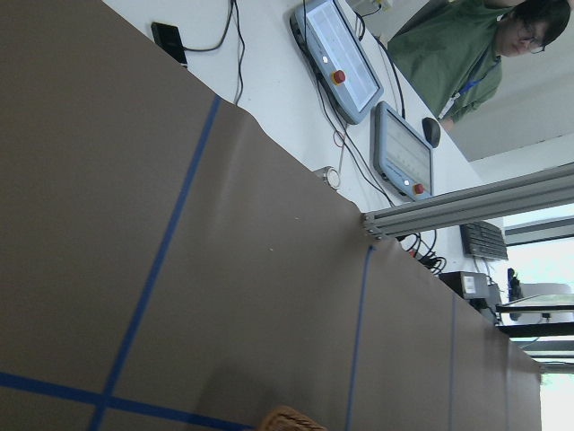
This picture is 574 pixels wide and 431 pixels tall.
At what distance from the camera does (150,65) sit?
500 millimetres

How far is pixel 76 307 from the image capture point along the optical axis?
39.0 centimetres

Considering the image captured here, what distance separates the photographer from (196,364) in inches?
18.52

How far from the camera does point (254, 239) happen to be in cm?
57.2

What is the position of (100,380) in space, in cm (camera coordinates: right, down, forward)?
(-17.6, 15.4, 39.3)

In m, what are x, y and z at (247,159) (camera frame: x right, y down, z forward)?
(-0.055, -0.082, 0.592)

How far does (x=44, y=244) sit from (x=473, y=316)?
105.5 centimetres

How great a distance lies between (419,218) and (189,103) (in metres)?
0.427

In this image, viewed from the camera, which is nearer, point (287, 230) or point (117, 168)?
point (117, 168)

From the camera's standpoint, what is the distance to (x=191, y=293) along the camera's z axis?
1.585 feet

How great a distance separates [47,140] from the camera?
39.8 centimetres

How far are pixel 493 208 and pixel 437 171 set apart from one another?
0.748m

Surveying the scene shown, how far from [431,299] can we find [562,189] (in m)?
0.431

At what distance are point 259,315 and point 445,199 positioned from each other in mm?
363

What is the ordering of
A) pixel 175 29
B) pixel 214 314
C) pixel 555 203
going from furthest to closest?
pixel 175 29 → pixel 555 203 → pixel 214 314

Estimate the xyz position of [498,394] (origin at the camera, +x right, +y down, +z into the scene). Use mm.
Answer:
(582, 489, 1144)

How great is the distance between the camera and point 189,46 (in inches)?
27.17

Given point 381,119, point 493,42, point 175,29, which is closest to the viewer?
point 175,29

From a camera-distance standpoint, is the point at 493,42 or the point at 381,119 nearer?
the point at 381,119

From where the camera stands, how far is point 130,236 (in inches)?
17.37

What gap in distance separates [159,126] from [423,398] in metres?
0.723

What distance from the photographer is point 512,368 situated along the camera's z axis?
127.4 centimetres
